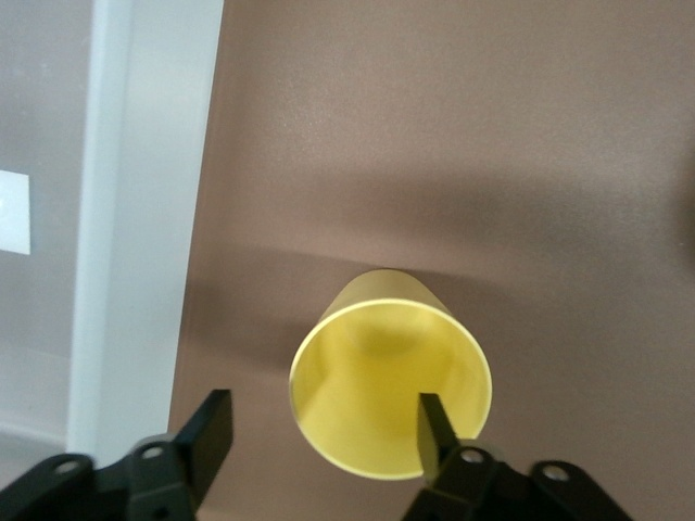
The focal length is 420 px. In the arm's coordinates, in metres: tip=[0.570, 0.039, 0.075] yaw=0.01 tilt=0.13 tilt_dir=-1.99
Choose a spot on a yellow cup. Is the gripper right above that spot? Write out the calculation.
Yellow cup: pixel (387, 344)
Going straight down, the gripper lands at: (334, 375)
Offset right in the image ≈ 0.027 m
Offset up in the image ≈ 0.001 m
Image right, in the arm's axes = (cos(yaw), sin(yaw)) = (cos(0.01), sin(0.01)) = (1.000, 0.010)
Image up, in the arm's axes = (-sin(yaw), cos(yaw)) = (-0.010, 1.000)
Move = offset right · image right + offset up · image up = 0.027 · (1.000, 0.010) + 0.001 · (-0.010, 1.000) = (0.027, 0.001) m
New position = tip + move = (0.570, 0.039) + (0.027, 0.001) = (0.597, 0.040) m
Length of the move = √(0.027² + 0.001²) = 0.027 m
Lined up (within 0.02 m)? 0.027 ≥ 0.02, so no
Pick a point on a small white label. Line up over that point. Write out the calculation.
Small white label: pixel (15, 236)
Going straight down, the gripper lands at: (334, 375)
Offset right in the image ≈ -0.183 m
Offset up in the image ≈ 0.065 m
Image right, in the arm's axes = (cos(yaw), sin(yaw)) = (cos(0.01), sin(0.01)) = (1.000, 0.010)
Image up, in the arm's axes = (-sin(yaw), cos(yaw)) = (-0.010, 1.000)
Move = offset right · image right + offset up · image up = -0.183 · (1.000, 0.010) + 0.065 · (-0.010, 1.000) = (-0.184, 0.063) m
New position = tip + move = (0.570, 0.039) + (-0.184, 0.063) = (0.386, 0.102) m
Length of the move = √((-0.184)² + 0.063²) = 0.194 m
Lined up to begin with (within 0.02 m)? 0.194 ≥ 0.02, so no
